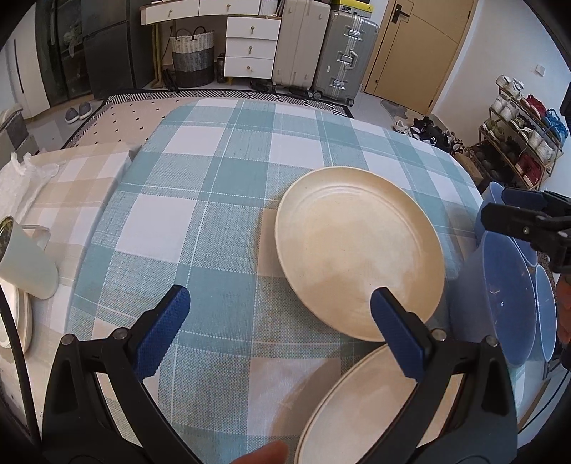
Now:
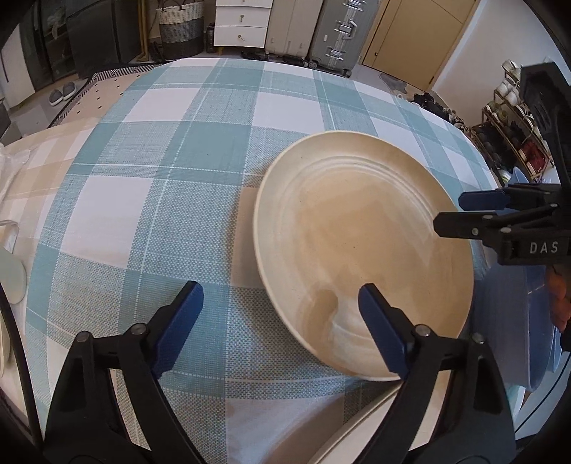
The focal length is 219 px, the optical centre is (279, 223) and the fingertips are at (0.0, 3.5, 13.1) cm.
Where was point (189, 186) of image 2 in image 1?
[225, 207]
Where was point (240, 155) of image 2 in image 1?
[261, 185]
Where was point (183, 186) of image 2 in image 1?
[221, 207]
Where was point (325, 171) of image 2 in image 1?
[326, 196]
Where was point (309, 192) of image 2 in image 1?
[312, 212]
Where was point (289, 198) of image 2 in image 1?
[297, 216]
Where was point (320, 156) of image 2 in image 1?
[321, 185]
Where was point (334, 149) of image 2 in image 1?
[332, 180]
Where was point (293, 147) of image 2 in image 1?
[301, 180]
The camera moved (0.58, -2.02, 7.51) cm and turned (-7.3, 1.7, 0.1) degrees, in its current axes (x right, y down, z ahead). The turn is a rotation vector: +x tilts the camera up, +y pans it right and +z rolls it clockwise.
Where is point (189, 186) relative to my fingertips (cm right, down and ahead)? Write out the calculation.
Same point in image 1: (225, 207)
Lens distortion: too large to triangulate
Estimated depth: about 18.1 cm
Right of the camera: about -8.0 cm
Down from the camera: about -3.3 cm
From the fingertips = (right, down, depth) - fingertips = (-8.0, -3.3, 18.1) - (0.0, 3.5, 13.1) = (-8.0, -6.8, 5.0) cm
If I closed now, would that point be between the fingertips? no
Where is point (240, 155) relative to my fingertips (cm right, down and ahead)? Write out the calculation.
Same point in image 1: (261, 185)
Lens distortion: too large to triangulate
Estimated depth: about 20.7 cm
Right of the camera: about -3.9 cm
Down from the camera: about -6.7 cm
From the fingertips = (right, down, depth) - fingertips = (-3.9, -6.7, 20.7) - (0.0, 3.5, 13.1) = (-3.9, -10.2, 7.6) cm
If I closed now, would that point be between the fingertips? no
